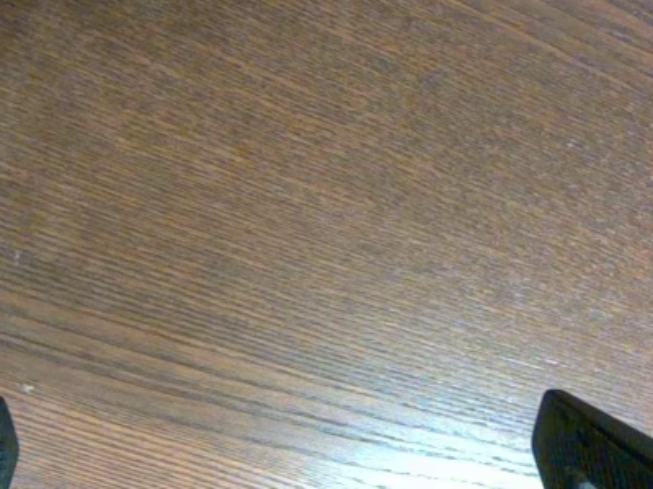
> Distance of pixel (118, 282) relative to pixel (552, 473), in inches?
5.5 inches
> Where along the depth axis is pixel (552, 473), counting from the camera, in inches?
3.7 inches
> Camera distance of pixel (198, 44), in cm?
17.1 centimeters
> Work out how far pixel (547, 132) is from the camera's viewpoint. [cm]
19.5 centimeters
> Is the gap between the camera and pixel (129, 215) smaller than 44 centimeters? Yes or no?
Yes
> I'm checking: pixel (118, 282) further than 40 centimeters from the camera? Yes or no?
No
